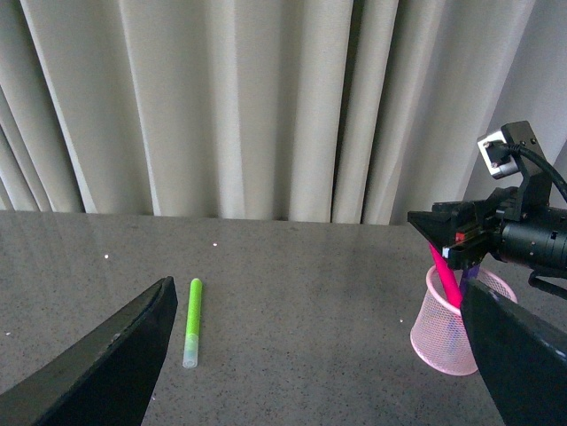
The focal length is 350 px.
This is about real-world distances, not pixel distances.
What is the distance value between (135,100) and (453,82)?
499 millimetres

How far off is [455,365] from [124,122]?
60.3 cm

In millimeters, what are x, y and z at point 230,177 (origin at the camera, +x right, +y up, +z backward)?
(-92, 72, -620)

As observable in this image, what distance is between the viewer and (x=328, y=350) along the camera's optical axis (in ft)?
1.381

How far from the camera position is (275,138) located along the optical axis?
0.601 meters

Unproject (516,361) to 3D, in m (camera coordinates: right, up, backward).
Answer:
(0.052, -0.032, -0.079)

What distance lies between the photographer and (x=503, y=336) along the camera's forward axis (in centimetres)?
8.3

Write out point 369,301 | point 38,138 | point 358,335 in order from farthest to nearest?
point 38,138 > point 369,301 > point 358,335

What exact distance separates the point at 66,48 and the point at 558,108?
2.443ft

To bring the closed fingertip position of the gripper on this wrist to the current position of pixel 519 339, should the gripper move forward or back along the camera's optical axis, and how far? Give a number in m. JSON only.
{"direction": "back", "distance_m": 0.024}

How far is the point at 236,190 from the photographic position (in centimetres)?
63.2

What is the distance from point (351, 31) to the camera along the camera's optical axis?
20.27 inches

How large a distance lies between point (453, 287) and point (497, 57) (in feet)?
1.197

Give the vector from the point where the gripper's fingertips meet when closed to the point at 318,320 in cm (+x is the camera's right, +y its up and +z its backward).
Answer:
(3.7, -11.2, -35.8)

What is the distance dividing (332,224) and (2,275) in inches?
20.82

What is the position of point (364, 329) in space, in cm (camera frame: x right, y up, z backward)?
(10.4, -14.2, -45.1)

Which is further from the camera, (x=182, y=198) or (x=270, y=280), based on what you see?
(x=182, y=198)

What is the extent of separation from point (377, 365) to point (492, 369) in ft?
1.149

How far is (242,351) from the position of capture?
41.4cm

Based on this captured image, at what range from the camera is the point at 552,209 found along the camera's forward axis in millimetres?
286

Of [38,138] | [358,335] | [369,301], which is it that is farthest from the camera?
[38,138]

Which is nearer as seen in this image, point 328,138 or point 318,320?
point 318,320

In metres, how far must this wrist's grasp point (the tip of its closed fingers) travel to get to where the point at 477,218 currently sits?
0.254

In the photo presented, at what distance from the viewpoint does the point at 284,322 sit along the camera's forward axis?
0.455 m

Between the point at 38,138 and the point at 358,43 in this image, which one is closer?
the point at 358,43

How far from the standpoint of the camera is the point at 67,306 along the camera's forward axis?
45.9 centimetres

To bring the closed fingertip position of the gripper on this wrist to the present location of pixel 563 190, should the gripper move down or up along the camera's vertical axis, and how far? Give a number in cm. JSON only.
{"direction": "up", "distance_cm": 4.3}
